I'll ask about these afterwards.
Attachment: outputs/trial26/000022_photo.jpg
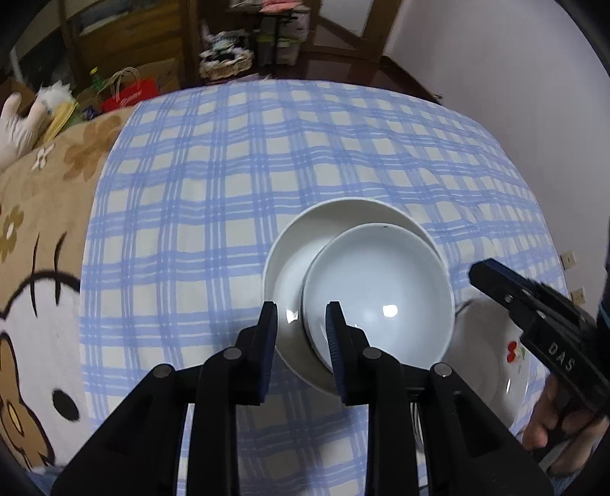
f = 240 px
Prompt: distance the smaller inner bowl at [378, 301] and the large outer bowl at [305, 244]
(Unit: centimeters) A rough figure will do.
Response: The actual distance between the smaller inner bowl at [378, 301] and the large outer bowl at [305, 244] is close to 7 cm.

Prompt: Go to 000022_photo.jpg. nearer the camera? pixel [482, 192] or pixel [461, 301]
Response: Pixel [482, 192] and pixel [461, 301] differ in depth, and the closer of them is pixel [461, 301].

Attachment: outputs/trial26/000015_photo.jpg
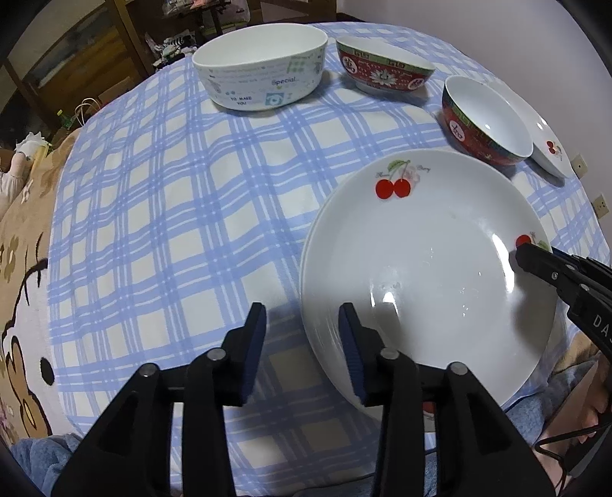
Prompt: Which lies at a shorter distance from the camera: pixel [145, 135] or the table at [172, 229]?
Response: Of pixel [145, 135] and the table at [172, 229], the one in front from the camera's view is the table at [172, 229].

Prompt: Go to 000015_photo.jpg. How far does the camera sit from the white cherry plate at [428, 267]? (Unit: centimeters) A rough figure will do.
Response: The z-distance from the camera to the white cherry plate at [428, 267] is 14 cm.

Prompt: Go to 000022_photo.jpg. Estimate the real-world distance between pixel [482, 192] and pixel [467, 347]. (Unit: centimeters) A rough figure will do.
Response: From pixel [482, 192] to pixel [467, 347] it is 25 cm.

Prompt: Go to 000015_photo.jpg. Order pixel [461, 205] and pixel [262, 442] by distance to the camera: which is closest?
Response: In the comparison between pixel [461, 205] and pixel [262, 442], the closer to the camera is pixel [262, 442].

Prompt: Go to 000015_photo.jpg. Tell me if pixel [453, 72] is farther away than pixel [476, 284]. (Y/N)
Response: Y

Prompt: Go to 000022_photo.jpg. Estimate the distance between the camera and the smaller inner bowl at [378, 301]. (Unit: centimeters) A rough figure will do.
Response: The distance between the lens and the smaller inner bowl at [378, 301] is 16 cm.

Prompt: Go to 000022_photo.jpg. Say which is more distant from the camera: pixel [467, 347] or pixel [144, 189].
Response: Comparing pixel [144, 189] and pixel [467, 347], the more distant object is pixel [144, 189].

